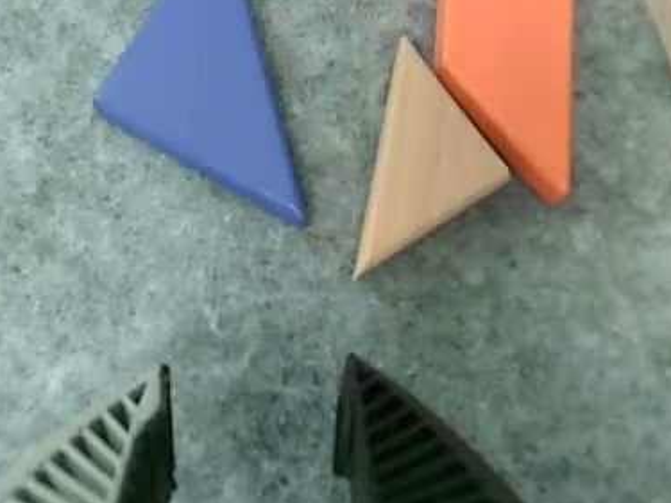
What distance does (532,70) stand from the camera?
165 mm

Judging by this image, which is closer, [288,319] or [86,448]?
[86,448]

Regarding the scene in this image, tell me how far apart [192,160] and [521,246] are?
0.066 meters

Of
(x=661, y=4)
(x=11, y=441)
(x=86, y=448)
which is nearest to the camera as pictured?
(x=86, y=448)

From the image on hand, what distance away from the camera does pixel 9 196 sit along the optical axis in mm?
151

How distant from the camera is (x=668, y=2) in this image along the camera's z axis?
0.174 m

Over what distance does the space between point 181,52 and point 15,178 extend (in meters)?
0.040

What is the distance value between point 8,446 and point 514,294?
99 millimetres

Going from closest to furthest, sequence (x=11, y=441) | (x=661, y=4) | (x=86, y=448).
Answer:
1. (x=86, y=448)
2. (x=11, y=441)
3. (x=661, y=4)

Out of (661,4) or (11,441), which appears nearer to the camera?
(11,441)

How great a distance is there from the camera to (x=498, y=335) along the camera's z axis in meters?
0.159

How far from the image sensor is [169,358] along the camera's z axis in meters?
0.149

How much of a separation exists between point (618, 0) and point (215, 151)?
9.2 cm

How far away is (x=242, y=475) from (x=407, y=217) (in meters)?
0.056

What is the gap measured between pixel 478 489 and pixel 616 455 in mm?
69

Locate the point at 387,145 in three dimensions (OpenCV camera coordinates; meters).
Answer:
(0.010, -0.020, 0.156)

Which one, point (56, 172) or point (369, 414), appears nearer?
point (369, 414)

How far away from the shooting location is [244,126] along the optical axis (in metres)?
0.153

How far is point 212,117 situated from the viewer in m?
0.152

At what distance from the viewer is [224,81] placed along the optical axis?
154mm

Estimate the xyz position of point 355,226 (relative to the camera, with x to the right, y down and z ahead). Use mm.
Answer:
(4, -5, 159)

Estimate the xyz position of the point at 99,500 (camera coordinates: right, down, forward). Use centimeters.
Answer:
(-2.8, 2.9, 9.3)

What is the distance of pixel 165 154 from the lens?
6.17 inches
